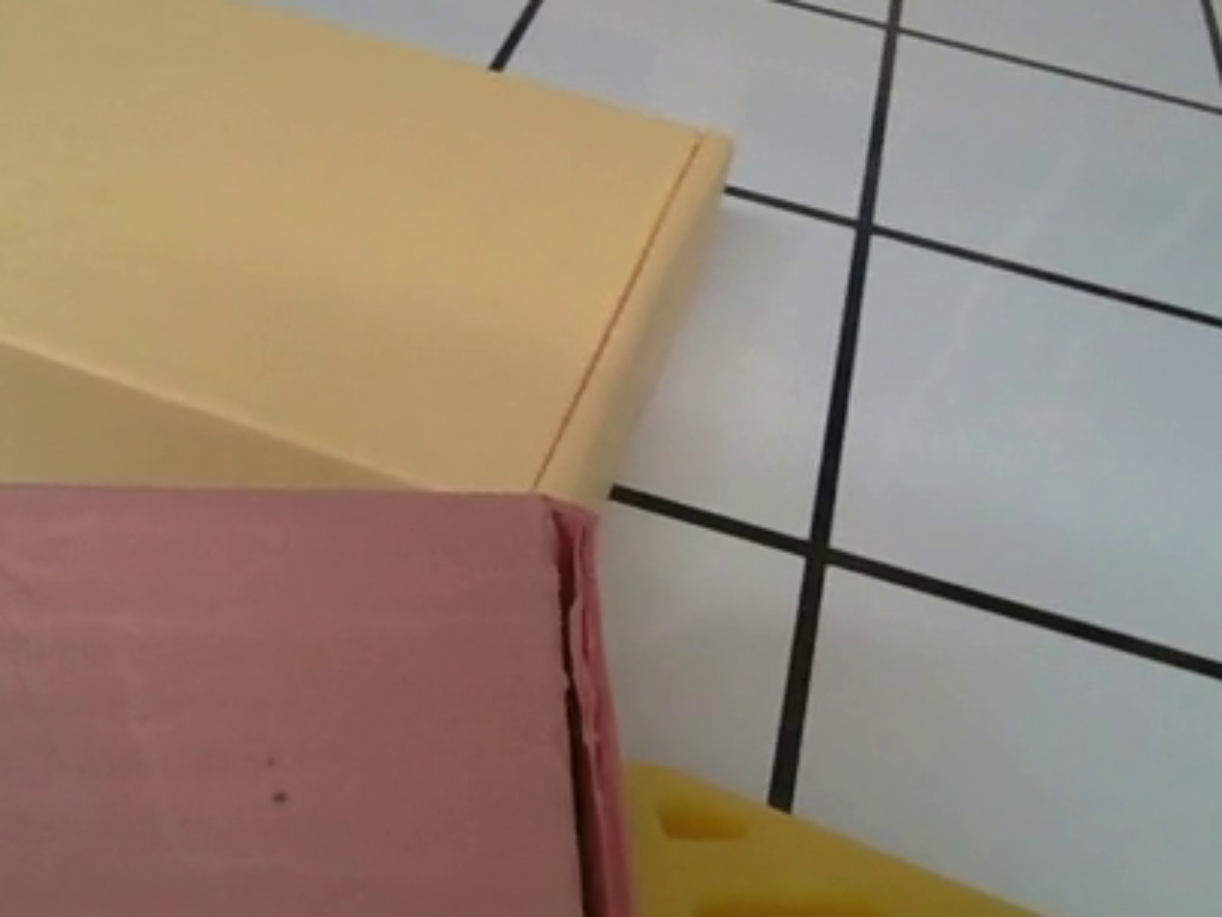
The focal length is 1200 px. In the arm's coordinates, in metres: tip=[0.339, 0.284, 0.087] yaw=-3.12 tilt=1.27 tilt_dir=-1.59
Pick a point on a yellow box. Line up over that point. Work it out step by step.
Yellow box: at (101, 227)
Where the gripper would land: (559, 832)
Error right in the picture ≈ -0.067 m
Error up in the picture ≈ 0.111 m
Picture right, in the arm's axes = (cos(yaw), sin(yaw)) = (cos(-3.12), sin(-3.12)) = (-1.000, -0.022)
Picture up, in the arm's axes = (-sin(yaw), cos(yaw)) = (0.022, -1.000)
Move = error right × picture right + error up × picture up = -0.067 × (-1.000, -0.022) + 0.111 × (0.022, -1.000) = (0.069, -0.110) m
Target = tip + move = (0.339, 0.284) + (0.069, -0.110) = (0.408, 0.174) m
Length of the move = √(0.069² + (-0.110)²) = 0.130 m
Lined up to begin with (within 0.02 m)? 0.130 ≥ 0.02, so no
